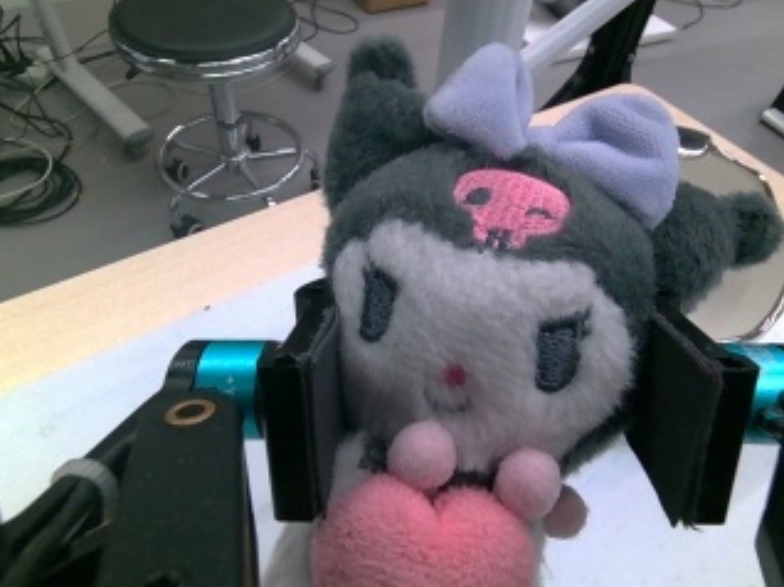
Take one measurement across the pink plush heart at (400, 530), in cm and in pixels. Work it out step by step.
True span ≈ 2.9 cm
Opposite edges: (319, 530), (526, 530)
Span in the image = 526 - 319 = 207 px
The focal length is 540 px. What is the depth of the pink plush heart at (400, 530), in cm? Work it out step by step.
Distance from the camera = focal length · true span / span in the image = 540 · 2.9 / 207 = 7.6 cm
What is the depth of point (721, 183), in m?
0.300
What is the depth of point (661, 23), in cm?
219.1
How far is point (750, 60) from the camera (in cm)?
210.3
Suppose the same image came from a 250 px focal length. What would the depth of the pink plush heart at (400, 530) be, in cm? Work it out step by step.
Distance from the camera = focal length · true span / span in the image = 250 · 2.9 / 207 = 3.5 cm
